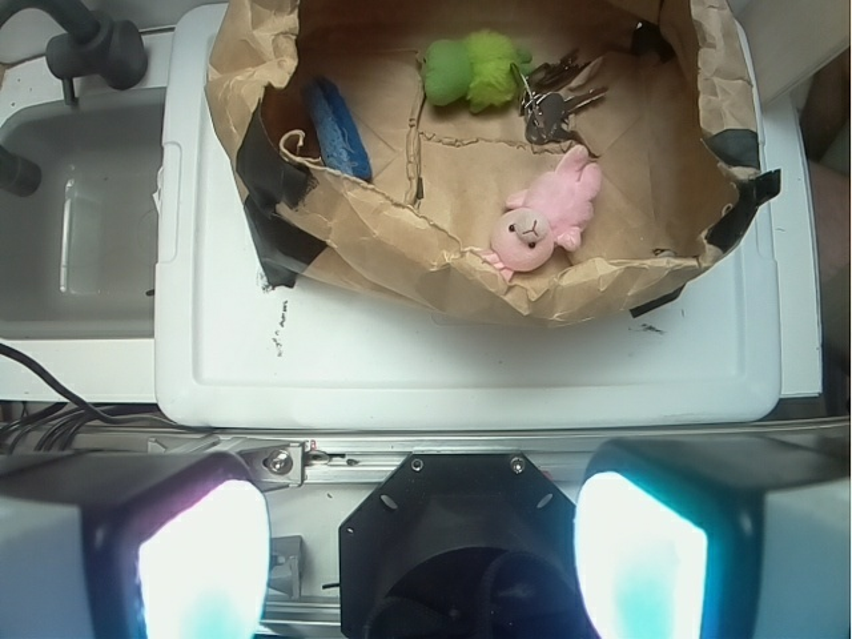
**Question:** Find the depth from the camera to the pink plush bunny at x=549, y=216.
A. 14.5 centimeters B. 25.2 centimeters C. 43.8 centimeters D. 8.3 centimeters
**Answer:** B

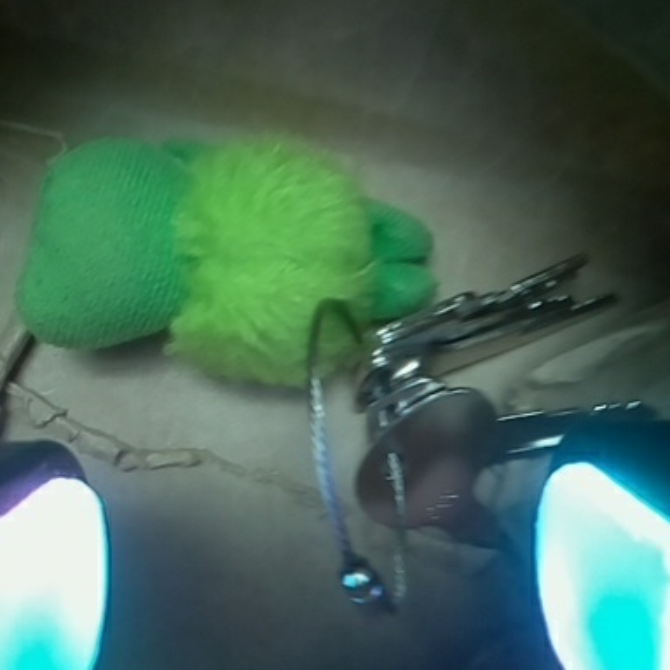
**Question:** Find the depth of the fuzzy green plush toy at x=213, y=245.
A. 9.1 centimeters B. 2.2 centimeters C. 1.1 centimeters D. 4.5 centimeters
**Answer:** A

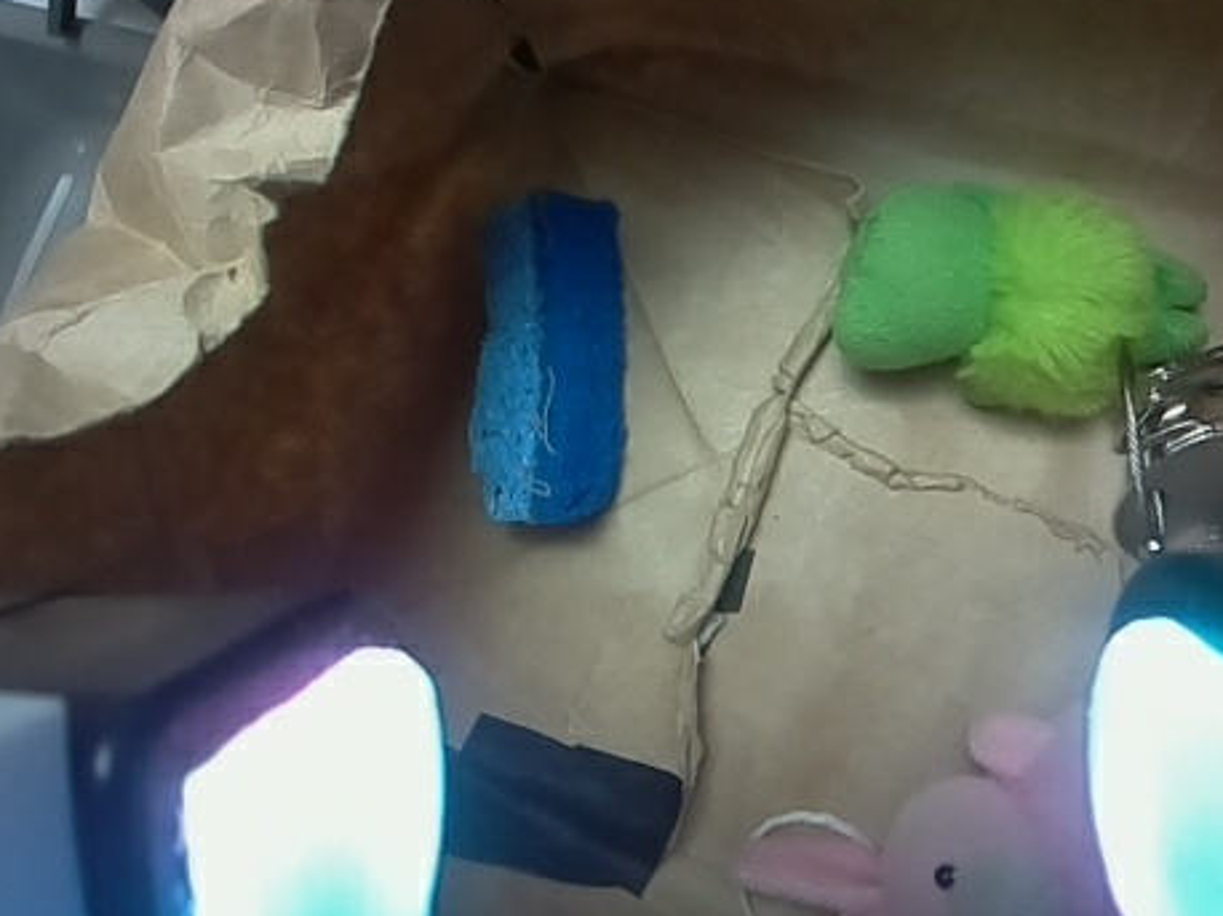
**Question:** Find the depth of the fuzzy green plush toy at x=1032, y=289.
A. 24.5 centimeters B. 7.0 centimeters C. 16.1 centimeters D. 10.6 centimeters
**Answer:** C

